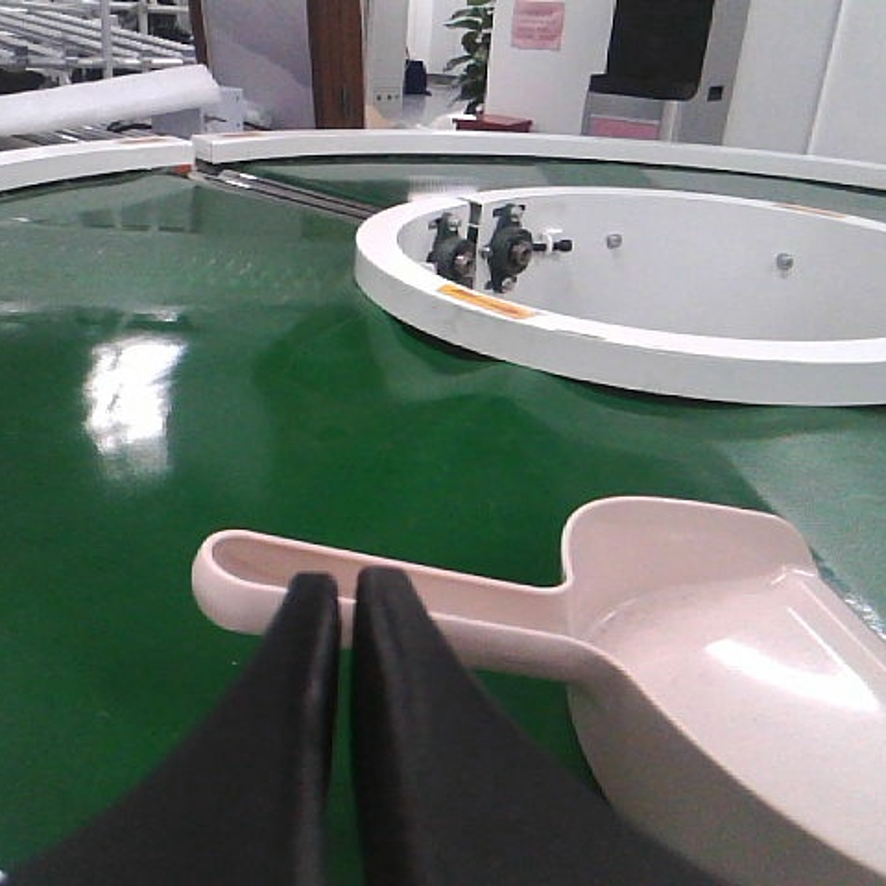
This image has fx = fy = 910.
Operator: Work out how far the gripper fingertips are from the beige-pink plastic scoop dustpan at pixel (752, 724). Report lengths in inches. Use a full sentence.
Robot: From the end effector fingertips to the beige-pink plastic scoop dustpan at pixel (752, 724) it is 10.8in.
